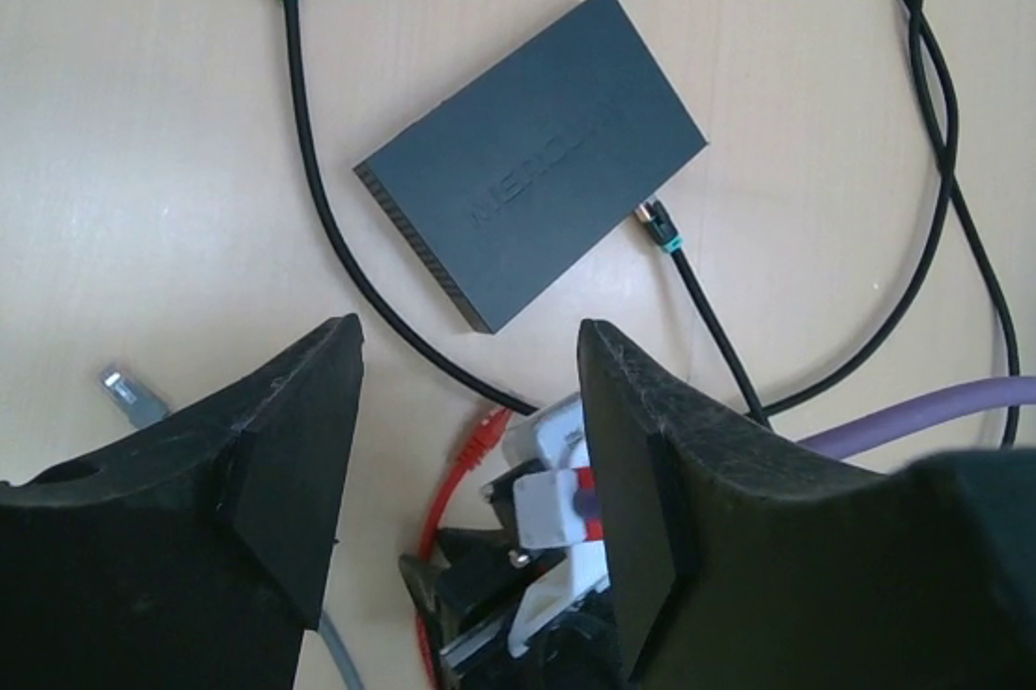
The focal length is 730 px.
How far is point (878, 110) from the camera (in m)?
0.47
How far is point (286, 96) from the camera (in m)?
0.33
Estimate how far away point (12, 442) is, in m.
0.29
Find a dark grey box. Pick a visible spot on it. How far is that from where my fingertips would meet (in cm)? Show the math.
Where the fingertips would meet: at (469, 332), depth: about 14.9 cm
Dark grey box: at (540, 157), depth: about 35.1 cm
Ahead = object depth - fingertip depth = 35.1 - 14.9 = 20.2 cm
Right of the fingertips: about 2.6 cm
Down from the fingertips: about -6.2 cm
Total distance = sqrt(ahead^2 + right^2 + down^2) = sqrt(20.2^2 + 2.6^2 + (-6.2)^2) = 21.3 cm
